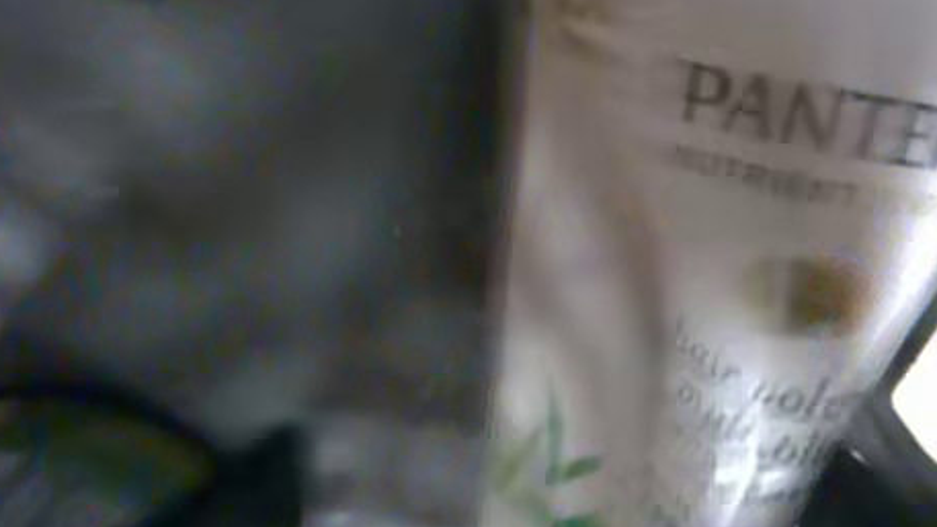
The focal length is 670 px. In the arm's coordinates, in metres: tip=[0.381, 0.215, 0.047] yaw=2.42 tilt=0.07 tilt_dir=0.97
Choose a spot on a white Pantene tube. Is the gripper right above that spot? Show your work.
White Pantene tube: pixel (751, 218)
Where the gripper would land: (542, 338)
Gap right in the picture ≈ 0.024 m
Gap up in the picture ≈ 0.037 m
Picture right, in the arm's axes = (cos(yaw), sin(yaw)) = (cos(2.42), sin(2.42)) = (-0.751, 0.661)
Picture up, in the arm's axes = (-sin(yaw), cos(yaw)) = (-0.661, -0.751)
Move = gap right × picture right + gap up × picture up = 0.024 × (-0.751, 0.661) + 0.037 × (-0.661, -0.751) = (-0.042, -0.012) m
Target = tip + move = (0.381, 0.215) + (-0.042, -0.012) = (0.339, 0.203) m
Distance to move = √((-0.042)² + (-0.012)²) = 0.044 m
Lined up (within 0.02 m)? 0.044 ≥ 0.02, so no
